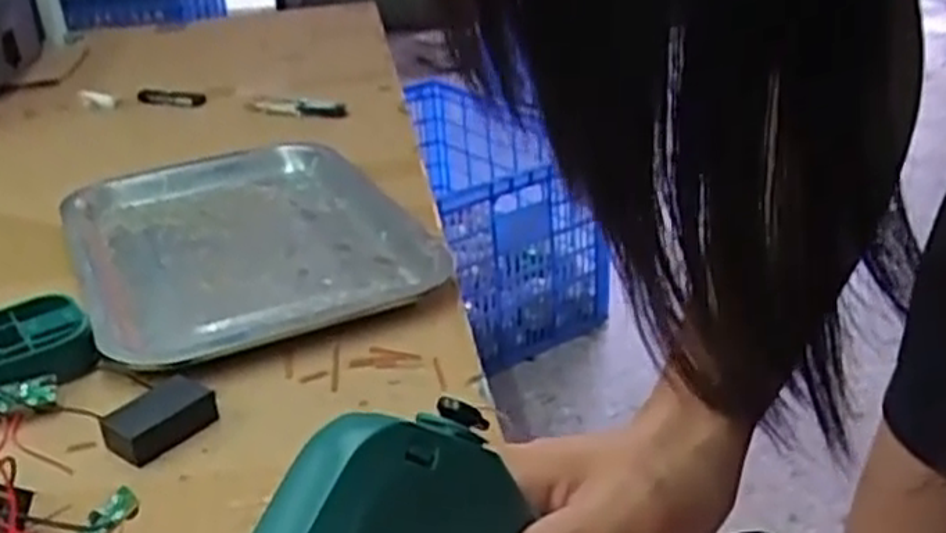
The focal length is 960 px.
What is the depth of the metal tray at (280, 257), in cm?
66.6
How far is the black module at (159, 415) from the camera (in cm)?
46.0
